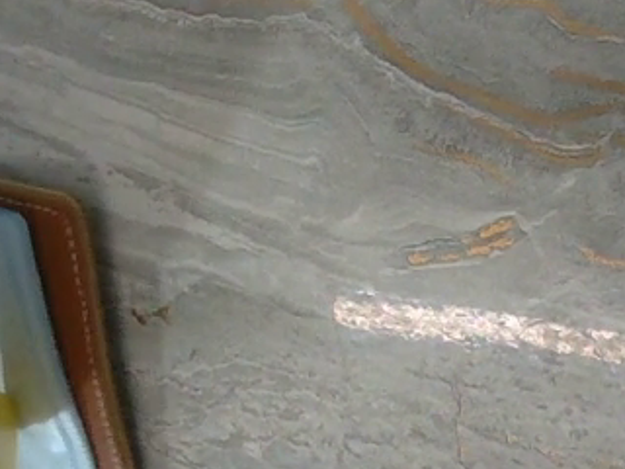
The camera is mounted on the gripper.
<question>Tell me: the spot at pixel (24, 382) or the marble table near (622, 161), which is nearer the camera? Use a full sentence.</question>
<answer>Of the spot at pixel (24, 382) and the marble table near (622, 161), the shallower in depth is the marble table near (622, 161).</answer>
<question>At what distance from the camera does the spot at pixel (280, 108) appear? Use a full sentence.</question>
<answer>In camera coordinates, the spot at pixel (280, 108) has a depth of 15.0 centimetres.</answer>
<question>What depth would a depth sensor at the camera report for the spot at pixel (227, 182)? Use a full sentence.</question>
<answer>The camera depth at the spot at pixel (227, 182) is 16.2 centimetres.</answer>
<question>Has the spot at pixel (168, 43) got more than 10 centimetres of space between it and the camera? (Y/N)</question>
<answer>Y.</answer>
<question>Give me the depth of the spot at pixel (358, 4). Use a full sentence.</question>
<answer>From where the picture was taken, the spot at pixel (358, 4) is about 13.5 centimetres away.</answer>
